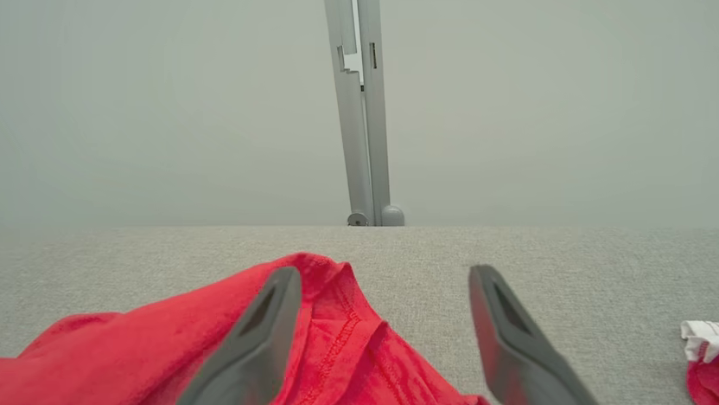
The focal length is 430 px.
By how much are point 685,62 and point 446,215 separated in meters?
0.387

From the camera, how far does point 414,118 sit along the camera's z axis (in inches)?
26.40

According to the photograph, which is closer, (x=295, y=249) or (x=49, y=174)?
(x=295, y=249)

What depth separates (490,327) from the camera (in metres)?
0.086

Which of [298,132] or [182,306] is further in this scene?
[298,132]

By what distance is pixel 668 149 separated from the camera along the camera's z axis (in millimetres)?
610

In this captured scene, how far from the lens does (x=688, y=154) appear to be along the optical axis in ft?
1.991

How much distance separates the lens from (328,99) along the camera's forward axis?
0.671 meters

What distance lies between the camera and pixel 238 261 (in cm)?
37.5

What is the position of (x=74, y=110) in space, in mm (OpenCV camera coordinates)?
(-501, -161, 765)

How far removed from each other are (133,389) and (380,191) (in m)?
0.575

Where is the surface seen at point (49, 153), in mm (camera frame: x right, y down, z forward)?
(-586, -92, 814)

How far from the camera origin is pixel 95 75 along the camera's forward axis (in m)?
0.729

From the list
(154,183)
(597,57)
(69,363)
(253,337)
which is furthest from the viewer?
(154,183)

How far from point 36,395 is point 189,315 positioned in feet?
0.225

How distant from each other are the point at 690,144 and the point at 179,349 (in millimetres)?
705

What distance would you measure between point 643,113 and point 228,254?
22.97 inches

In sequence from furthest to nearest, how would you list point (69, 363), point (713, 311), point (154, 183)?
point (154, 183), point (713, 311), point (69, 363)

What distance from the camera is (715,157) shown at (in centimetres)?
60.0

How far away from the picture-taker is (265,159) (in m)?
0.735

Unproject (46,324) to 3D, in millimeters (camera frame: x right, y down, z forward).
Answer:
(-236, 91, 312)

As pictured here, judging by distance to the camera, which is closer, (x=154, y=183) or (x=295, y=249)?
(x=295, y=249)

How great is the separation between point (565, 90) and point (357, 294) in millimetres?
498
